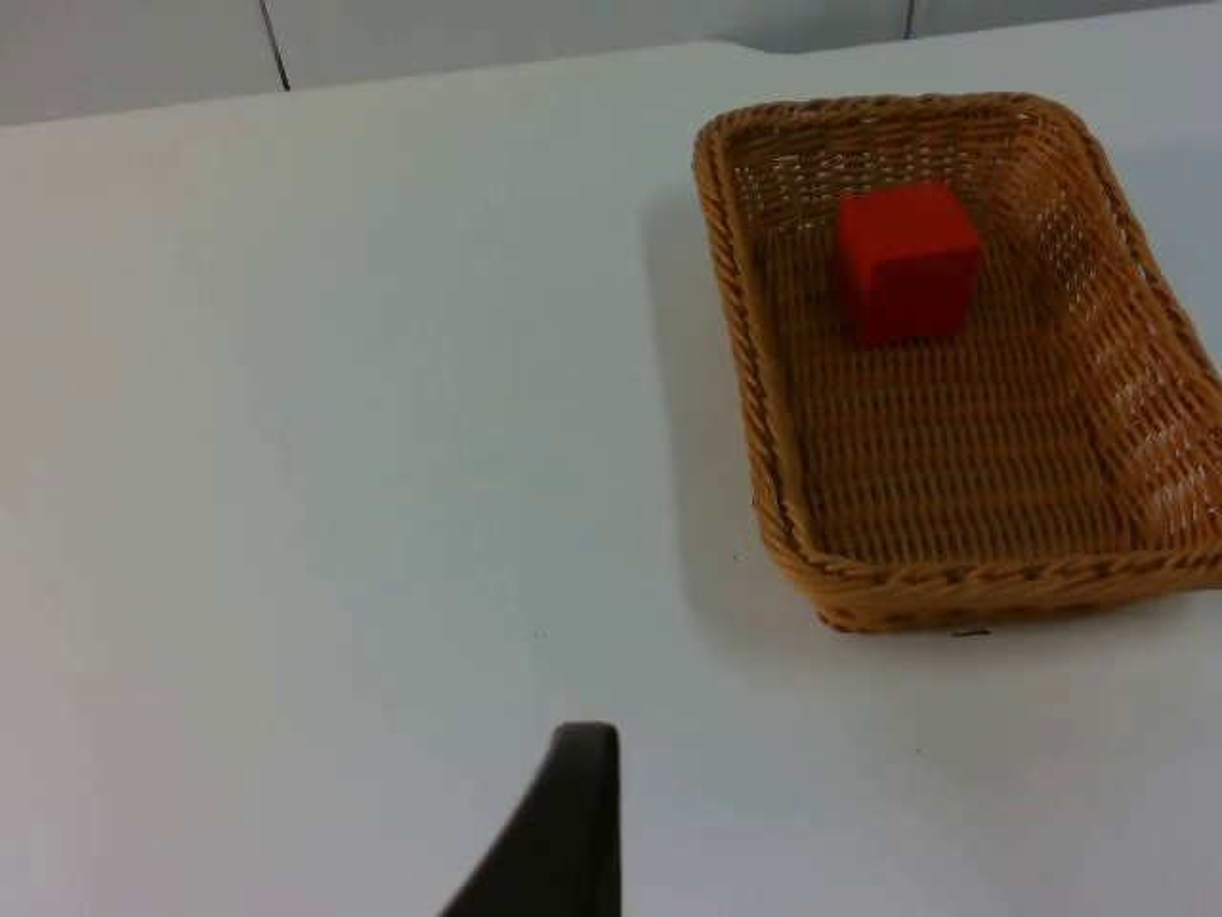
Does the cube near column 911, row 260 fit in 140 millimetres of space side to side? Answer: yes
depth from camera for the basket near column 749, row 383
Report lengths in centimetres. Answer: Somewhere near 45.2 centimetres.
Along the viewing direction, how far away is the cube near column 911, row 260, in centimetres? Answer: Roughly 49.4 centimetres.
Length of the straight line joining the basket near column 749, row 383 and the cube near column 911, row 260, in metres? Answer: Around 0.100 metres.
